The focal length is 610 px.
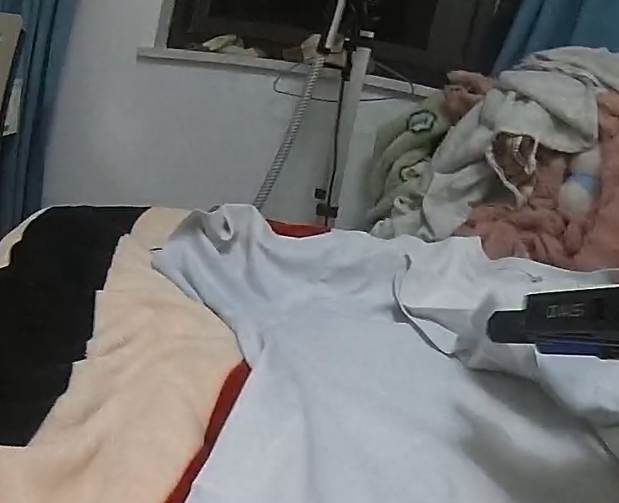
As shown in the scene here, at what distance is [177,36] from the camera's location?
1818mm

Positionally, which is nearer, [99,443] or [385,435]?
[99,443]

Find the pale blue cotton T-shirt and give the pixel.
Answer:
[410,450]

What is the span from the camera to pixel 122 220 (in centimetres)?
63.1

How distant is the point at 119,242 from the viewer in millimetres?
519

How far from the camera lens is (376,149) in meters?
1.616

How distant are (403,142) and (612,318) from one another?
1.307 meters

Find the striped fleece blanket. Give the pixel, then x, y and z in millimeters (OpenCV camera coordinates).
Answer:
[67, 377], at (-134, 62, 310)

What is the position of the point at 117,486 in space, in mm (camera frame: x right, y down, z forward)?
(-90, 101, 251)

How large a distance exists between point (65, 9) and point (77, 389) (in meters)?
1.738

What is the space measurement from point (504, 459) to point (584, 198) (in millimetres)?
986

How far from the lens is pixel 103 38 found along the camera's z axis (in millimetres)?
1755

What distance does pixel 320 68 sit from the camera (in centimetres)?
147.6

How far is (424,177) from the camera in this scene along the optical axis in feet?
4.509

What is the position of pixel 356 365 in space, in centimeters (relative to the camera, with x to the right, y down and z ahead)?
(3.4, 8.3, 44.0)

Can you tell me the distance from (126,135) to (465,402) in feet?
5.361

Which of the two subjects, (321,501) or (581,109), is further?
(581,109)

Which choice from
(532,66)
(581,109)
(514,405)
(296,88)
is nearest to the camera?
(514,405)

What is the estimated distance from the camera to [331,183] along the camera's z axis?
1.489m
